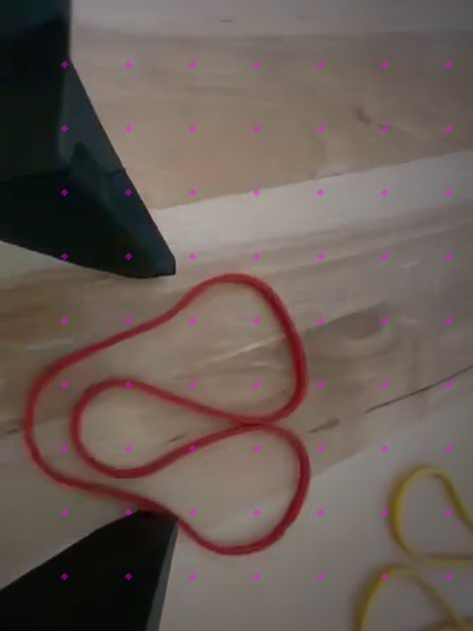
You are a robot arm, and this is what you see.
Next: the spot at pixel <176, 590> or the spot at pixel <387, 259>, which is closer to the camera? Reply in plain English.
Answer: The spot at pixel <176, 590> is closest.
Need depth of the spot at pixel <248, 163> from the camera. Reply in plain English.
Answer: The depth is 0.122 meters.
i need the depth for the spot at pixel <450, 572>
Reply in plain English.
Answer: Roughly 0.141 meters.
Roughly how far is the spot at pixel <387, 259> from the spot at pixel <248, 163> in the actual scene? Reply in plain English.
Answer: I get 0.054 meters.
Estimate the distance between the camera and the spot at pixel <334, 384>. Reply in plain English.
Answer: Roughly 0.127 meters.
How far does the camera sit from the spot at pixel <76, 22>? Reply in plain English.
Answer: Looks like 0.106 meters.
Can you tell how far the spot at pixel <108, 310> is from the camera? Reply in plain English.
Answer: It's roughly 0.103 meters from the lens.
